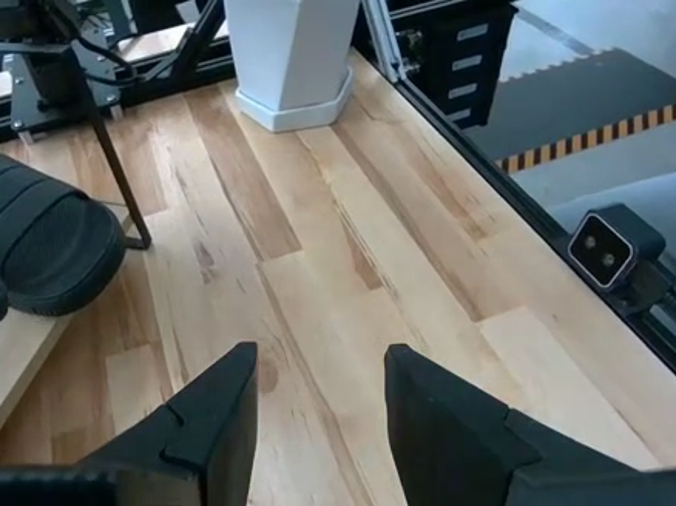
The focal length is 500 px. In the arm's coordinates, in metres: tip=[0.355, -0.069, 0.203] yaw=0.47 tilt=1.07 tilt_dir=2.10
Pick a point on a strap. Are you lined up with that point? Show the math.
Strap: pixel (40, 198)
Spot straight below the gripper: below the image
Gap right in the image ≈ -0.202 m
Gap up in the image ≈ 0.228 m
Image right, in the arm's axes = (cos(yaw), sin(yaw)) = (cos(0.47), sin(0.47)) = (0.892, 0.453)
Image up, in the arm's axes = (-sin(yaw), cos(yaw)) = (-0.453, 0.892)
Move = gap right · image right + gap up · image up = -0.202 · (0.892, 0.453) + 0.228 · (-0.453, 0.892) = (-0.283, 0.112) m
Target = tip + move = (0.355, -0.069) + (-0.283, 0.112) = (0.072, 0.043) m
Length of the move = √((-0.283)² + 0.112²) = 0.304 m
Lined up (within 0.02 m)? 0.304 ≥ 0.02, so no
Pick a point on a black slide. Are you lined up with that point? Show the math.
Black slide: pixel (23, 224)
Spot straight below the gripper: below the image
Gap right in the image ≈ -0.207 m
Gap up in the image ≈ 0.203 m
Image right, in the arm's axes = (cos(yaw), sin(yaw)) = (cos(0.47), sin(0.47)) = (0.892, 0.453)
Image up, in the arm's axes = (-sin(yaw), cos(yaw)) = (-0.453, 0.892)
Move = gap right · image right + gap up · image up = -0.207 · (0.892, 0.453) + 0.203 · (-0.453, 0.892) = (-0.277, 0.087) m
Target = tip + move = (0.355, -0.069) + (-0.277, 0.087) = (0.078, 0.018) m
Length of the move = √((-0.277)² + 0.087²) = 0.290 m
Lined up (within 0.02 m)? 0.290 ≥ 0.02, so no
